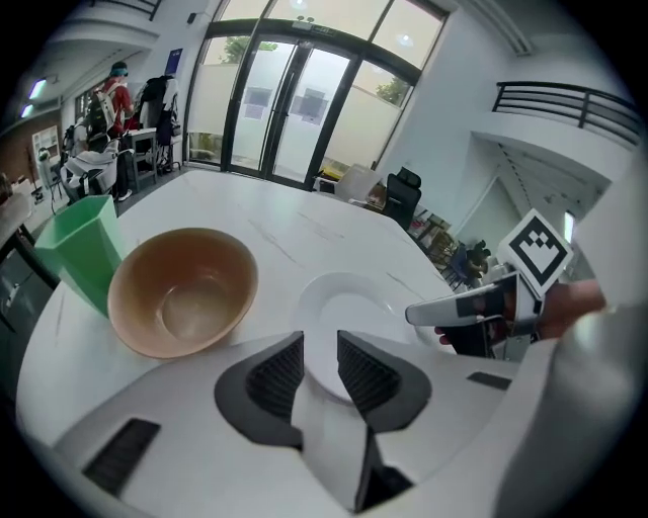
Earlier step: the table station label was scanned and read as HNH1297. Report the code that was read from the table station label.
HNH1297
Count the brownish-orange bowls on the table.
One
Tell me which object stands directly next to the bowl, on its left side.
A green angular container stands to the left of the bowl.
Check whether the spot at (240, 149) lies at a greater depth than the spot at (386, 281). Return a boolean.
True
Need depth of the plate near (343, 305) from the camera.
Roughly 184 millimeters.
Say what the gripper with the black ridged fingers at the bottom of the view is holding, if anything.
Nothing visible
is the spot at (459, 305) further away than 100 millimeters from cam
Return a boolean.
True
